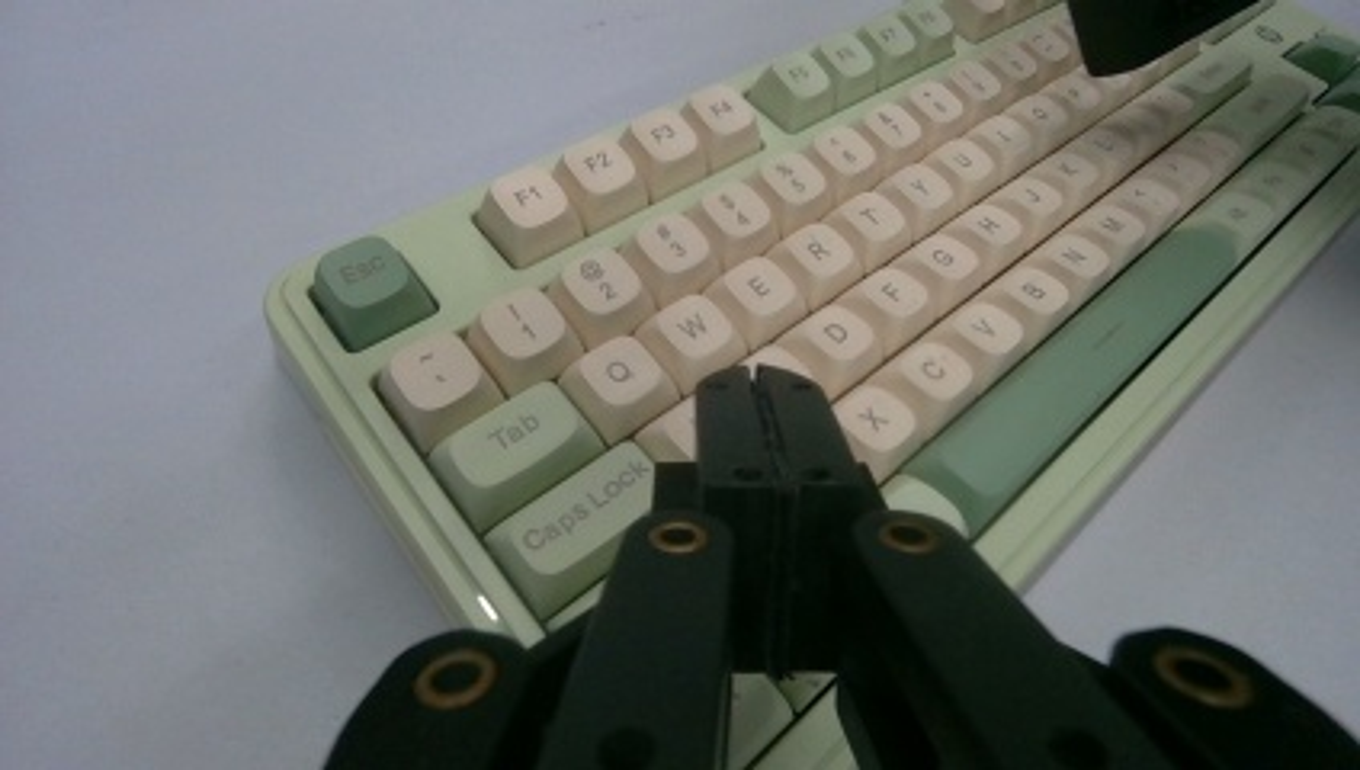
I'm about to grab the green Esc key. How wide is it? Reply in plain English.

From the image, the width of the green Esc key is estimated at 20 millimeters.

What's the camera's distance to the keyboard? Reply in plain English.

The camera's distance to the keyboard comes out to 168 millimeters.

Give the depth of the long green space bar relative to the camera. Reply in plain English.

The long green space bar is at a depth of 135 millimeters.

